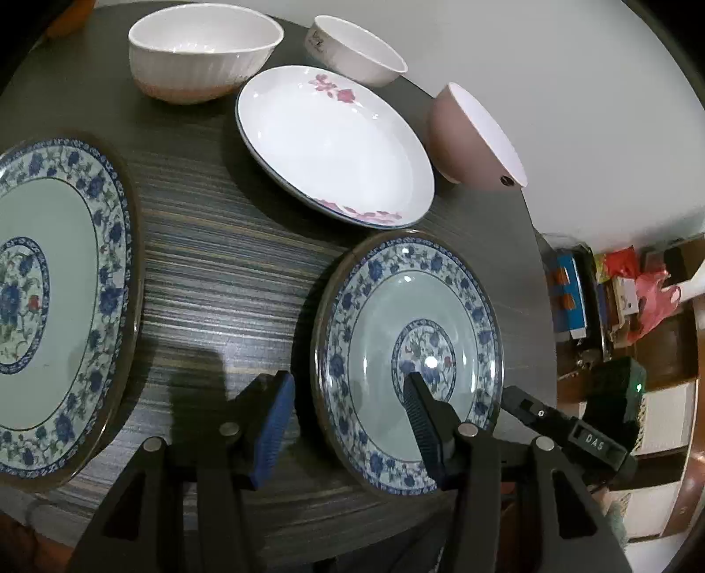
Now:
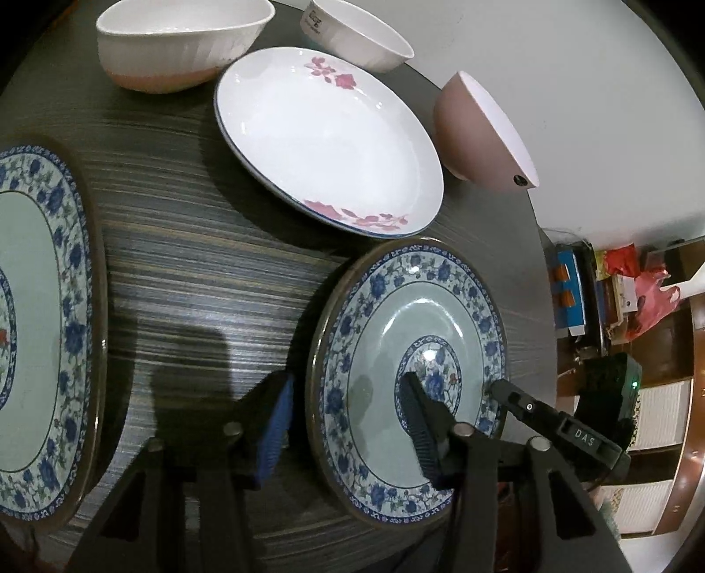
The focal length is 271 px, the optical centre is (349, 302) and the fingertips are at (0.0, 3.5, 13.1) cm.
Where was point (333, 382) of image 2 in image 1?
[336, 348]
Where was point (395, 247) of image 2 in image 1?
[390, 237]
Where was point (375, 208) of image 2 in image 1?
[373, 206]
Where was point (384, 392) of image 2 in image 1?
[382, 365]
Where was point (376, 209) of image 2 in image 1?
[374, 207]
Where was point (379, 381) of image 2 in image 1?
[377, 354]
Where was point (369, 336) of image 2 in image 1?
[367, 312]
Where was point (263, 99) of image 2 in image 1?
[275, 111]
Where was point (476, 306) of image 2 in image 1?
[468, 296]
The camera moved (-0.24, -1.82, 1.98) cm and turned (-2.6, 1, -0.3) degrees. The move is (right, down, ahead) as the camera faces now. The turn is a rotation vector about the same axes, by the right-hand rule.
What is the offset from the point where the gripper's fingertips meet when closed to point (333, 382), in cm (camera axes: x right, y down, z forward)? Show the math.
In image 1: (336, 348)
Lens distortion: small
Without the rotation = (336, 348) rotated by (2.6, -1, 0.3) degrees = (331, 335)
Shift in y = 335 − 382 = -47 px
Pixels from centre = 335 − 302 = 33 px
Depth = (focal length × move down − pixels from centre × move ahead) ÷ shift = (271 × (-1.82) − 33 × 1.98) ÷ (-47) = (-493.22 − 65.34) ÷ (-47) = -558.56 ÷ (-47) = 11.9 cm
Right of the camera = (x − centre x) × depth ÷ focal length = (333 − 349) × 11.9 ÷ 271 = -0.7 cm
Down from the camera = (y − centre y) × depth ÷ focal length = (382 − 302) × 11.9 ÷ 271 = 3.5 cm
From the fingertips = (right, down, depth) − fingertips = (-0.7, 3.5, 11.9) − (0.0, 3.5, 13.1) = (-0.7, 0.0, -1.2) cm
Between the fingers? yes
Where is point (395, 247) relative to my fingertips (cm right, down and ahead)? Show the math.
In image 1: (390, 237)
Lens distortion: small
Without the rotation = (390, 237) rotated by (2.6, -1, 0.3) degrees = (386, 224)
Shift in y = 224 − 247 = -23 px
Pixels from centre = 224 − 302 = -78 px
Depth = (focal length × move down − pixels from centre × move ahead) ÷ shift = (271 × (-1.82) − (-78) × 1.98) ÷ (-23) = (-493.22 − (-154.44)) ÷ (-23) = -338.78 ÷ (-23) = 14.7 cm
Right of the camera ≈ 2.6 cm
Down from the camera ≈ -3.1 cm
From the fingertips = (right, down, depth) − fingertips = (2.6, -3.1, 14.7) − (0.0, 3.5, 13.1) = (2.6, -6.6, 1.6) cm
Between the fingers? no
